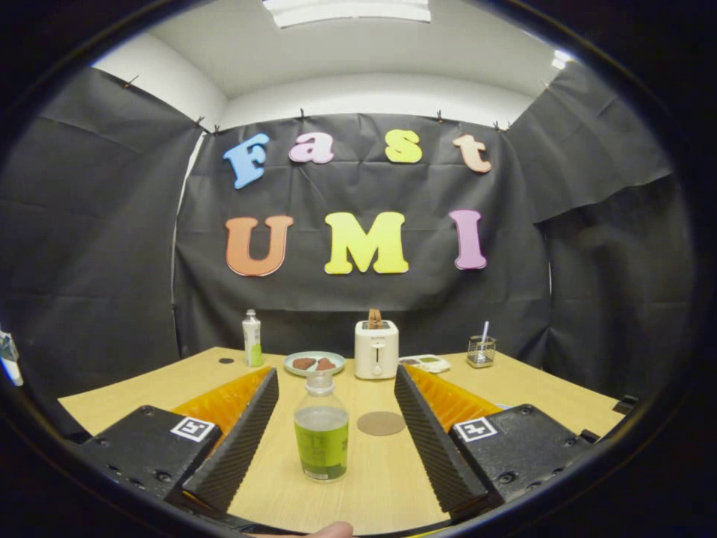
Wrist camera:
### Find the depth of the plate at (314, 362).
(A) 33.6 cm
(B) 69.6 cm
(B)

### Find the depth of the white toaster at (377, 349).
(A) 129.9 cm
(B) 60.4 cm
(B)

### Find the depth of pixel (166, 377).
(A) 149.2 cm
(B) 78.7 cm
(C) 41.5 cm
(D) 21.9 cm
(C)

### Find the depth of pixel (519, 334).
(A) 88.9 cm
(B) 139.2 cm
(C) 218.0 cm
(A)

